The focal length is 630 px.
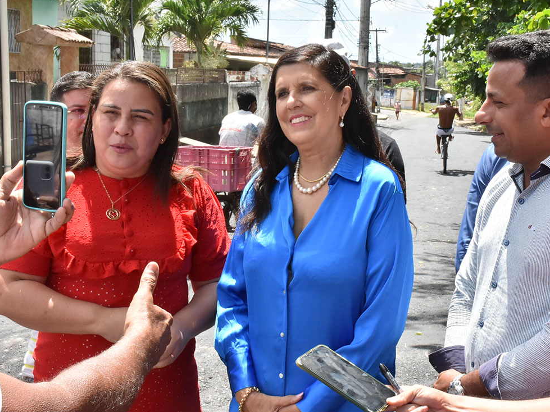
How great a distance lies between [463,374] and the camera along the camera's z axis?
2.27 metres

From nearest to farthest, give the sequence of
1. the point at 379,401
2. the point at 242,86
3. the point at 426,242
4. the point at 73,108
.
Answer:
the point at 379,401 → the point at 73,108 → the point at 426,242 → the point at 242,86

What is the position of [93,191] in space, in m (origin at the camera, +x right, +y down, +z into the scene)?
(-0.68, -0.06, 2.37)

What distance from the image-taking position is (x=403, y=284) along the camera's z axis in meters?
2.23

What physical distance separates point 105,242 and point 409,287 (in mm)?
1106

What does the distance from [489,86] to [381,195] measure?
57cm

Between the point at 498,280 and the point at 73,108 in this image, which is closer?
the point at 498,280

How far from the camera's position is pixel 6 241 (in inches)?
73.4

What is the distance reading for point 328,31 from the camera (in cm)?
1903

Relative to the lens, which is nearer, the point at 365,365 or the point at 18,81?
the point at 365,365

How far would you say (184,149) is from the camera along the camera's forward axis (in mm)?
7789

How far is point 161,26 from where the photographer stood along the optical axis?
2445 cm

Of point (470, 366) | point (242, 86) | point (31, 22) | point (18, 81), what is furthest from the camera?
point (242, 86)

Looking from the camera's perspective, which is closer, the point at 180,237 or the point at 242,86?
the point at 180,237

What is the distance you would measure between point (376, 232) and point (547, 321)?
0.63 metres

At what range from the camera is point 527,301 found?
2.05m

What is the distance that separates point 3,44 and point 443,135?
10036mm

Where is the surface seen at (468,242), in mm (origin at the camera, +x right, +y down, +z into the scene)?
(1057, 201, 3416)

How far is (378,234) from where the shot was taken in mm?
2232

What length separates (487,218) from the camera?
7.87 feet

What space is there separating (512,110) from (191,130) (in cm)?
1759

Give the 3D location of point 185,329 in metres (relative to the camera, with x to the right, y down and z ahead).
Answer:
(-0.32, 0.44, 2.27)

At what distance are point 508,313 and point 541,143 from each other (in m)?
0.59
